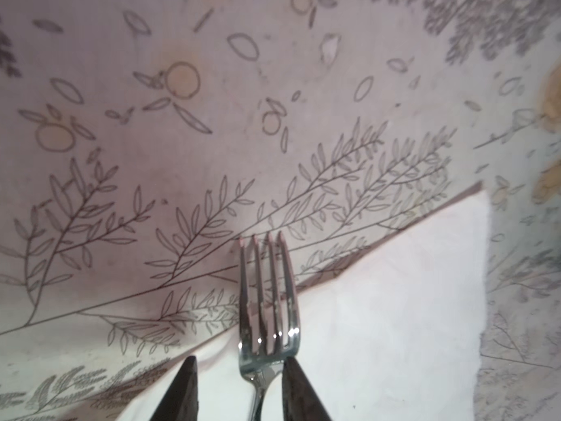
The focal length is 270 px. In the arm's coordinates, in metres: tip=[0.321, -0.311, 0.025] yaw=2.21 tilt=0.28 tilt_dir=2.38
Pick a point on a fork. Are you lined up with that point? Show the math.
Fork: at (262, 362)
Where the gripper would land: (235, 358)
Gap right in the image ≈ 0.010 m
Gap up in the image ≈ -0.002 m
Image right, in the arm's axes = (cos(yaw), sin(yaw)) = (cos(2.21), sin(2.21)) = (-0.597, 0.803)
Image up, in the arm's axes = (-sin(yaw), cos(yaw)) = (-0.803, -0.597)
Move = gap right · image right + gap up · image up = 0.010 · (-0.597, 0.803) + (-0.002) · (-0.803, -0.597) = (-0.004, 0.009) m
Target = tip + move = (0.321, -0.311) + (-0.004, 0.009) = (0.317, -0.302) m
Length of the move = √((-0.004)² + 0.009²) = 0.010 m
Lined up (within 0.02 m)? 0.010 < 0.02, so yes
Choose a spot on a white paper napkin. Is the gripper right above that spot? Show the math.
White paper napkin: at (394, 322)
Where the gripper would land: (235, 358)
Gap right in the image ≈ 0.082 m
Gap up in the image ≈ -0.012 m (measured parallel to the ground, though from here the point appears above the landing spot)
Image right, in the arm's axes = (cos(yaw), sin(yaw)) = (cos(2.21), sin(2.21)) = (-0.597, 0.803)
Image up, in the arm's axes = (-sin(yaw), cos(yaw)) = (-0.803, -0.597)
Move = gap right · image right + gap up · image up = 0.082 · (-0.597, 0.803) + (-0.012) · (-0.803, -0.597) = (-0.039, 0.073) m
Target = tip + move = (0.321, -0.311) + (-0.039, 0.073) = (0.282, -0.238) m
Length of the move = √((-0.039)² + 0.073²) = 0.083 m
Lined up (within 0.02 m)? 0.083 ≥ 0.02, so no
